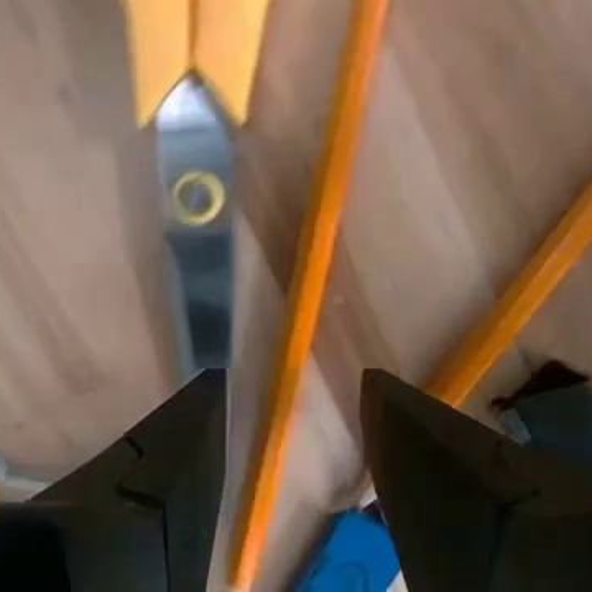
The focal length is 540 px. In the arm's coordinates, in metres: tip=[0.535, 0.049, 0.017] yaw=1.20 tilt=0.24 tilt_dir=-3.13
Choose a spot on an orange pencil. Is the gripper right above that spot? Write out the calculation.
Orange pencil: pixel (311, 282)
Where the gripper would land: (303, 378)
Offset right in the picture ≈ 0.002 m
Offset up in the picture ≈ 0.021 m
Picture right, in the arm's axes = (cos(yaw), sin(yaw)) = (cos(1.20), sin(1.20)) = (0.362, 0.932)
Picture up, in the arm's axes = (-sin(yaw), cos(yaw)) = (-0.932, 0.362)
Move = offset right × picture right + offset up × picture up = 0.002 × (0.362, 0.932) + 0.021 × (-0.932, 0.362) = (-0.019, 0.009) m
Target = tip + move = (0.535, 0.049) + (-0.019, 0.009) = (0.516, 0.058) m
Distance to move = √((-0.019)² + 0.009²) = 0.021 m
Lined up (within 0.02 m)? 0.021 ≥ 0.02, so no
